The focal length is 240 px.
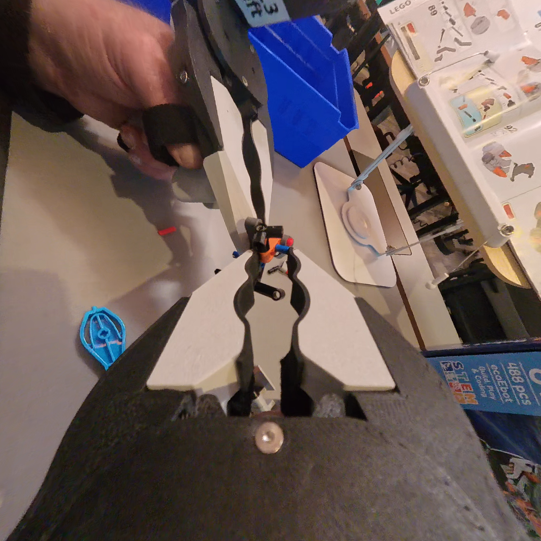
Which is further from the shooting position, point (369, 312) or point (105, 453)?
point (369, 312)

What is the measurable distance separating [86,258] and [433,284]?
34.9 cm

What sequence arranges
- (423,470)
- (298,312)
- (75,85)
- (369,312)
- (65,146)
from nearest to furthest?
(423,470)
(369,312)
(298,312)
(75,85)
(65,146)

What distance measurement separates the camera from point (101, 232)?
0.199 meters

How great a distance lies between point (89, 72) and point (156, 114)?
0.188 feet

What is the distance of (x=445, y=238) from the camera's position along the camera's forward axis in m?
2.844

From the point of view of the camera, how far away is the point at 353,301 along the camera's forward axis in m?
0.092

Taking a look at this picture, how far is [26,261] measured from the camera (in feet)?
0.544

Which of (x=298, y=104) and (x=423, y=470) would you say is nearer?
(x=423, y=470)

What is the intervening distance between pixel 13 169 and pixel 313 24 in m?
0.458

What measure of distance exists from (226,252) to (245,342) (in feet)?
0.638

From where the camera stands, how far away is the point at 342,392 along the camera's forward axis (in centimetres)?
6.2

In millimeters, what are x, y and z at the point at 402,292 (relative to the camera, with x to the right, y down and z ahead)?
(246, 43, 444)

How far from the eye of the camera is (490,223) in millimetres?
257

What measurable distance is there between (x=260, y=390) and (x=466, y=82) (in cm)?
40.3

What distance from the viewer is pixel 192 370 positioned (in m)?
0.066

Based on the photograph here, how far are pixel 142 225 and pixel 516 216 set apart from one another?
386 millimetres

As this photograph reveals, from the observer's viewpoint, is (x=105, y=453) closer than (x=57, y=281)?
Yes

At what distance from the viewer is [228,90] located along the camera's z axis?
15.0 centimetres

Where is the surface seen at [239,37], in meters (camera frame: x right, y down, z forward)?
(-0.020, -0.153, 0.159)

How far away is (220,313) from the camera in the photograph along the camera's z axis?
85 millimetres

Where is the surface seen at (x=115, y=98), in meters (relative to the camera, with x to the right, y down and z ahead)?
(-0.102, -0.112, 0.159)

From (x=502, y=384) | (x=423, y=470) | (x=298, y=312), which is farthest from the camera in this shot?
(x=502, y=384)
